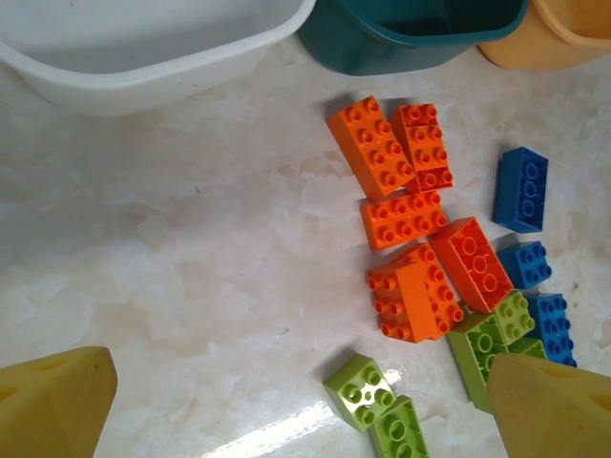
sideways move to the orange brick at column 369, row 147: 1.8 in to the right.
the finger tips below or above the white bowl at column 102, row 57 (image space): Below.
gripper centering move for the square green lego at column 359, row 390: 1.3 in to the right, 4.3 in down.
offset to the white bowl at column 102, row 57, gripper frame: 4.4 in to the left, 2.7 in up, 6.3 in forward.
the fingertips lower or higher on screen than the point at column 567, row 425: Higher.
